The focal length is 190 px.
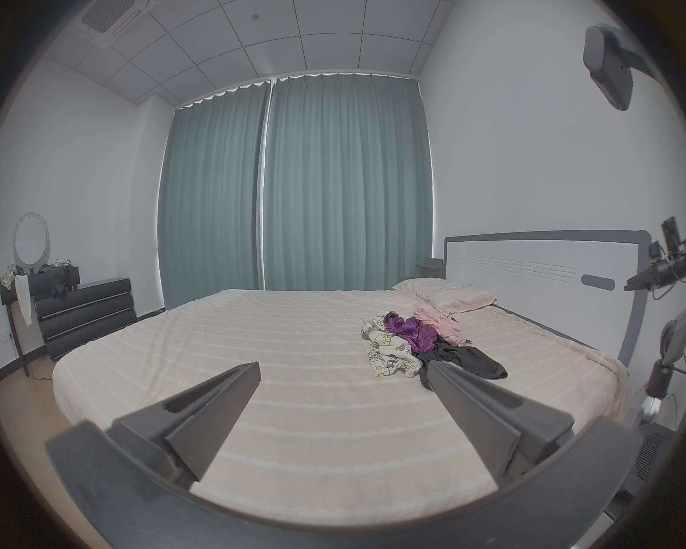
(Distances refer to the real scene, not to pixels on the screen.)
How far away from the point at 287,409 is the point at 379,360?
31.1 cm

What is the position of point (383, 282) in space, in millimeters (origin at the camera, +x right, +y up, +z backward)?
(419, -81, -1895)

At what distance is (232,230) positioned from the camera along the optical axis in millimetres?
1788

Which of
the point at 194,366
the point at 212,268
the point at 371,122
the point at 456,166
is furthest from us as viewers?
the point at 212,268

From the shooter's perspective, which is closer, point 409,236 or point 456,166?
point 456,166

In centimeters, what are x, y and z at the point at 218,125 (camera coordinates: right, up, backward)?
(-150.3, 180.9, -159.7)

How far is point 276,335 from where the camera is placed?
0.73 meters

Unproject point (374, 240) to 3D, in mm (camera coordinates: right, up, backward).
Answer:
(320, 337, -1827)

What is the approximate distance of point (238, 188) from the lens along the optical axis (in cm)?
172.4

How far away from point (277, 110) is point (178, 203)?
1.60 meters

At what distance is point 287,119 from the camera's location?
1.63 metres

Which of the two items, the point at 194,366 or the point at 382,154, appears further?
the point at 382,154

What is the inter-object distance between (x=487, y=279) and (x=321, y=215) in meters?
1.51

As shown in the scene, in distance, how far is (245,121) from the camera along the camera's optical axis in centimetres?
160.6

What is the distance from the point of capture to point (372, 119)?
1635 millimetres

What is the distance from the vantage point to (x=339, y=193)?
175.4cm

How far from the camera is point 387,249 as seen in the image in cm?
184.8

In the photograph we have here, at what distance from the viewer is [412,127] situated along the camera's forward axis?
163.5cm

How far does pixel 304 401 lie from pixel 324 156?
2.01m

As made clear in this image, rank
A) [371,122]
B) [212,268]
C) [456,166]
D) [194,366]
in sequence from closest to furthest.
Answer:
[194,366]
[456,166]
[371,122]
[212,268]

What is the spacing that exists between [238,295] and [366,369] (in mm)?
1248

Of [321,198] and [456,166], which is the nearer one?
[456,166]

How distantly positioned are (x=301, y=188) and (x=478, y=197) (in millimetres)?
1564
